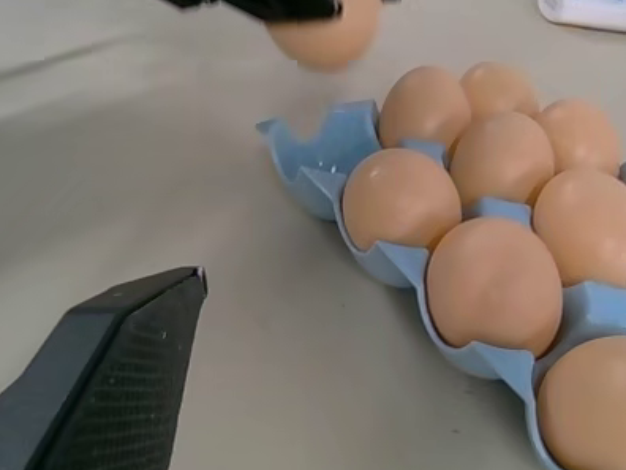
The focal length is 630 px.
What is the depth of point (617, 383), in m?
0.166
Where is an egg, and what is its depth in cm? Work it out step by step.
Pixel: (495, 293)
Opposite edges: (428, 277), (560, 290)
Size in pixels = sqrt((560 - 428)^2 + (290 - 277)^2) = 133 px
Actual size: about 4.1 cm
Distance = focal length * actual size / size in pixels = 630 * 4.1 / 133 = 19.4 cm
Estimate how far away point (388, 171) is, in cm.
21.4
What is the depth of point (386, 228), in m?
0.209
